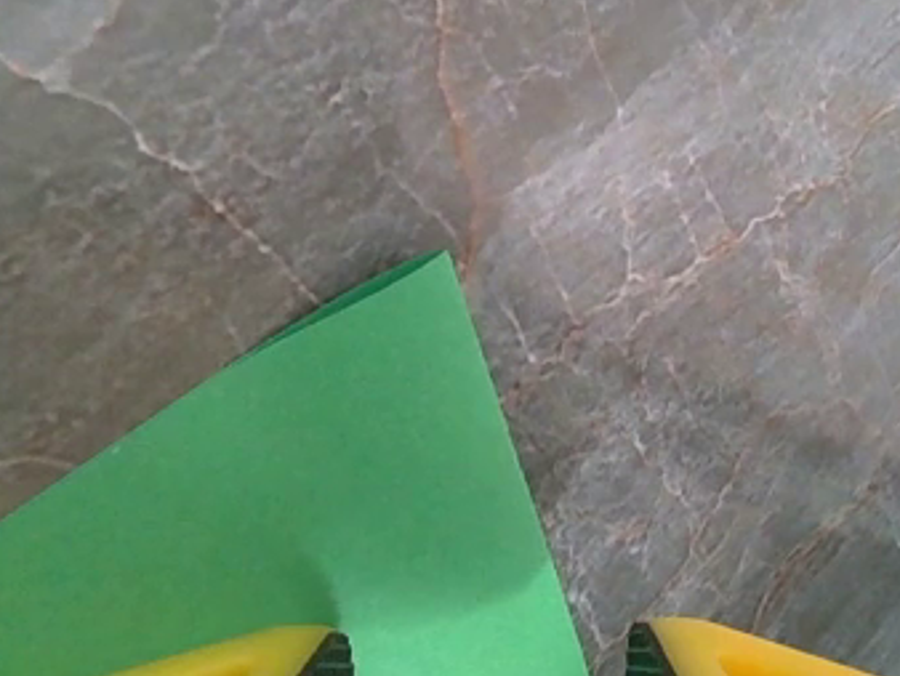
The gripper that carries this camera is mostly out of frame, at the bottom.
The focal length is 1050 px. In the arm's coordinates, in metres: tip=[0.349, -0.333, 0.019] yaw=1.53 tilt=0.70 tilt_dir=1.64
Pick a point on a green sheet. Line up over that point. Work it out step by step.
Green sheet: at (336, 483)
Going straight down, the gripper lands at: (432, 624)
Offset right in the image ≈ -0.010 m
Offset up in the image ≈ 0.019 m
Image right, in the arm's axes = (cos(yaw), sin(yaw)) = (cos(1.53), sin(1.53)) = (0.041, 0.999)
Image up, in the arm's axes = (-sin(yaw), cos(yaw)) = (-0.999, 0.041)
Move = offset right × image right + offset up × image up = -0.010 × (0.041, 0.999) + 0.019 × (-0.999, 0.041) = (-0.019, -0.009) m
Goal = tip + move = (0.349, -0.333) + (-0.019, -0.009) = (0.330, -0.342) m
Distance to move = √((-0.019)² + (-0.009)²) = 0.021 m
Lined up before the move (within 0.02 m)? 0.021 ≥ 0.02, so no
